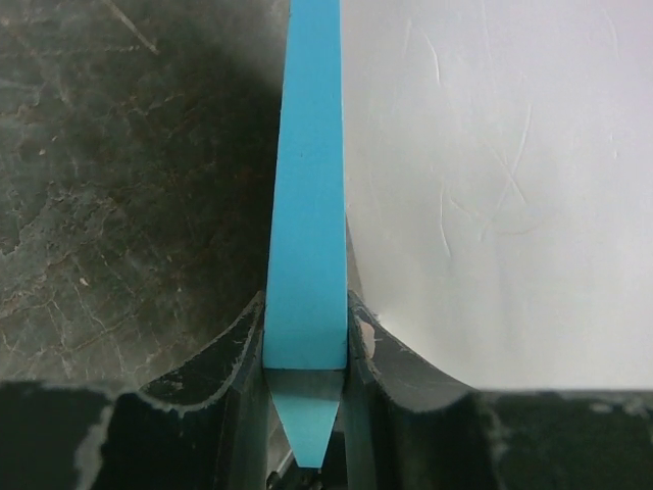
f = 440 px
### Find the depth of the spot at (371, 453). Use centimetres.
7.2 centimetres.

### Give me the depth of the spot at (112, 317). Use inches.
10.3 inches.

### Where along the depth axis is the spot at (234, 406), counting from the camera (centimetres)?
6.5 centimetres.

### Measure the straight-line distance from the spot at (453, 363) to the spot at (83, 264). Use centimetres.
62.2 centimetres.

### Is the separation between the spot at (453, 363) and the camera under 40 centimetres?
Nope.

